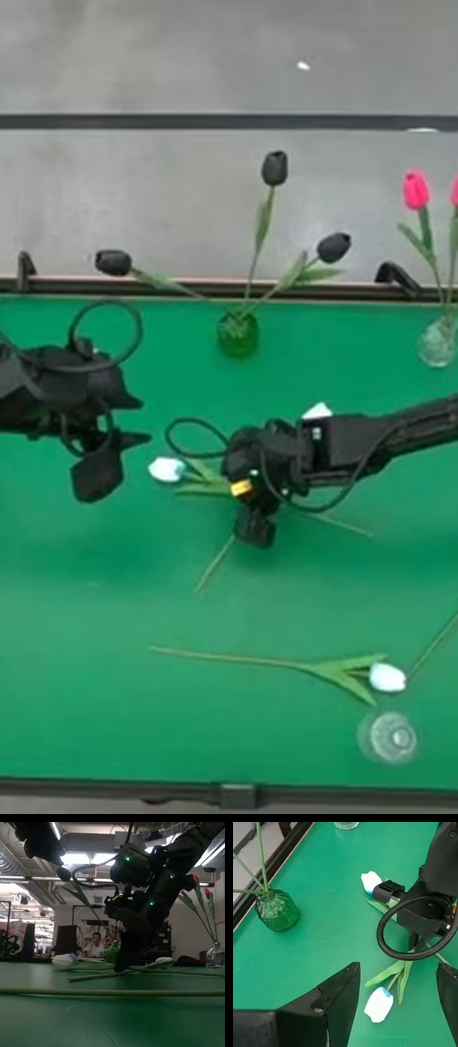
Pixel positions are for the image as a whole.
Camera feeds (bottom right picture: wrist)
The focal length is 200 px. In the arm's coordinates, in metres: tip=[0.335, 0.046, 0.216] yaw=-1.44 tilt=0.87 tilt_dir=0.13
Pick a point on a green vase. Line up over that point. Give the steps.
Green vase: pixel (277, 910)
Going straight down, the gripper lands at: (382, 1020)
Gap right in the picture ~ -0.176 m
Gap up in the picture ~ 0.167 m
Picture right, in the arm's axes = (cos(yaw), sin(yaw)) = (cos(-1.44), sin(-1.44)) = (0.130, -0.991)
Picture up, in the arm's axes = (-sin(yaw), cos(yaw)) = (0.991, 0.130)
Move = gap right * picture right + gap up * picture up = -0.176 * (0.130, -0.991) + 0.167 * (0.991, 0.130) = (0.143, 0.196) m
New position = tip + move = (0.335, 0.046) + (0.143, 0.196) = (0.478, 0.242) m
Length of the move = sqrt(0.143**2 + 0.196**2) = 0.243 m
Lined up to begin with (within 0.02 m)? 0.243 >= 0.02, so no
